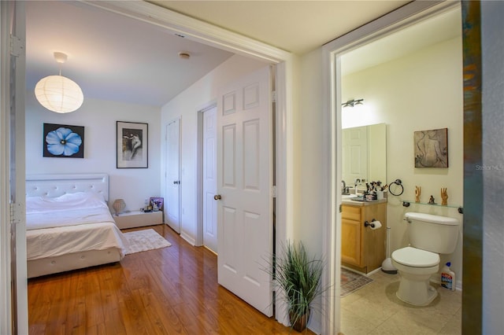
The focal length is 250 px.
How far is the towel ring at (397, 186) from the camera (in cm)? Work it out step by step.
Edges: (396, 179), (396, 196)
Actual size: about 20.5 cm
Size in pixels = 196 - 179 = 17 px
Depth = focal length * actual size / size in pixels = 250 * 20.5 / 17 = 301.5 cm
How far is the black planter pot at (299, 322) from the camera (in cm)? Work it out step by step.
Edges: (288, 315), (310, 315)
Actual size: about 16.2 cm
Size in pixels = 310 - 288 = 22 px
Depth = focal length * actual size / size in pixels = 250 * 16.2 / 22 = 184.1 cm
